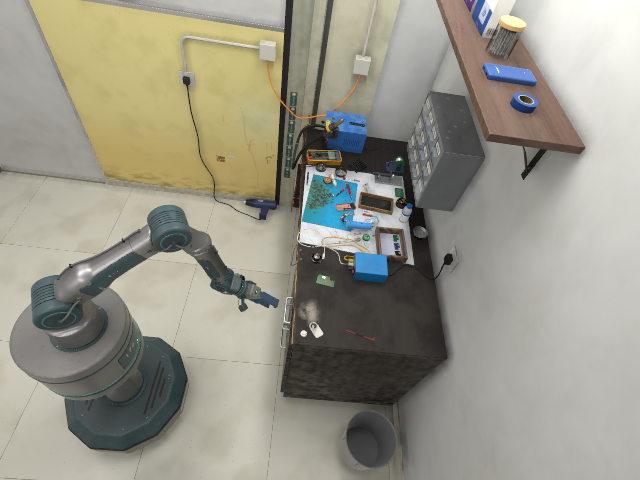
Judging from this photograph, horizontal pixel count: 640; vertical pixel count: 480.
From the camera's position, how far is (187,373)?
2.02 m

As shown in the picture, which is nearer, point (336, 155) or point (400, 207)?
point (400, 207)

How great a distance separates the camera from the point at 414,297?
1.60 metres

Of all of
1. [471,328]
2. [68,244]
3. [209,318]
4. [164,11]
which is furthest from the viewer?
[68,244]

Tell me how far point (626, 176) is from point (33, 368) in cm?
164.0

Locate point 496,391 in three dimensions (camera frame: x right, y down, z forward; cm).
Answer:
(53.3, 45.7, 113.3)

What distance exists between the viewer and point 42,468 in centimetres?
169.0

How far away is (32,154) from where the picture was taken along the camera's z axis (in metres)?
2.55

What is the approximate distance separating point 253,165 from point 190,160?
0.42 meters

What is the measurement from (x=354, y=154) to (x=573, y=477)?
5.496 feet

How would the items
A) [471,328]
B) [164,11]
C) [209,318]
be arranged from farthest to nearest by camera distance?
[209,318] > [164,11] > [471,328]

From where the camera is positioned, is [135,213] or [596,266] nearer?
[596,266]

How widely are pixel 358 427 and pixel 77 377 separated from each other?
1360mm

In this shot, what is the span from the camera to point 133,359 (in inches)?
54.50

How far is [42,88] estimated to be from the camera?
7.048 feet

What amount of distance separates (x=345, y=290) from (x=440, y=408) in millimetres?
596

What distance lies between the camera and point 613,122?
32.28 inches

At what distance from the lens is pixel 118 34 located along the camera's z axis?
1.88 meters

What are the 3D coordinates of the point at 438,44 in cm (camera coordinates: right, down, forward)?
(58.7, -96.8, 185.8)

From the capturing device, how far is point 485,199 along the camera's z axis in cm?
133.1

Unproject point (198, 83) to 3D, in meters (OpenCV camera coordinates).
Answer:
(-0.669, -0.862, 2.068)

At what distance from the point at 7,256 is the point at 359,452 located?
7.699 ft

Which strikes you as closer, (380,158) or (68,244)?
(380,158)
